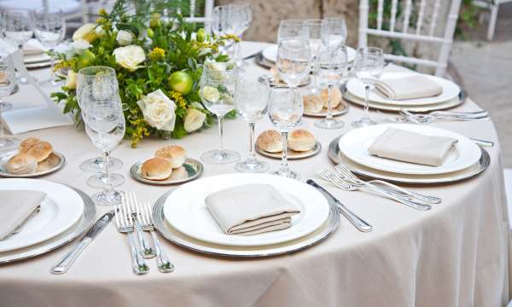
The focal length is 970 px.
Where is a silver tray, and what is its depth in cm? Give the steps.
Location: (241, 251)
Opposite edges: (156, 228), (327, 237)
Apparent size = √((327 - 156)² + (237 - 228)²) = 171 px
Physical size ≈ 26.5 cm
Distance from the camera = focal length · physical size / apparent size = 970 · 26.5 / 171 = 150.3 cm
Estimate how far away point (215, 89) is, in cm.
180.8
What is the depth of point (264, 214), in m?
1.510
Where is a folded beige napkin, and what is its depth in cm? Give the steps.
Location: (251, 209)
Opposite edges: (206, 206), (299, 211)
Apparent size = √((299 - 206)² + (211 - 206)²) = 93 px
Physical size ≈ 14.8 cm
Distance from the camera = focal length · physical size / apparent size = 970 · 14.8 / 93 = 154.4 cm
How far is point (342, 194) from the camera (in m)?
1.693
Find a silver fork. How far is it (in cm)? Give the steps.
Location: (369, 186)
Opposite edges: (313, 169), (431, 208)
Apparent size = √((431 - 313)² + (208 - 169)²) = 124 px
Physical size ≈ 22.4 cm
Distance from the camera = focal length · physical size / apparent size = 970 · 22.4 / 124 = 175.2 cm
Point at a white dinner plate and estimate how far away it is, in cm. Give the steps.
Location: (208, 228)
Opposite edges: (164, 210), (328, 210)
Apparent size = 328 - 164 = 164 px
Physical size ≈ 27.0 cm
Distance from the camera = focal length · physical size / apparent size = 970 · 27.0 / 164 = 159.7 cm
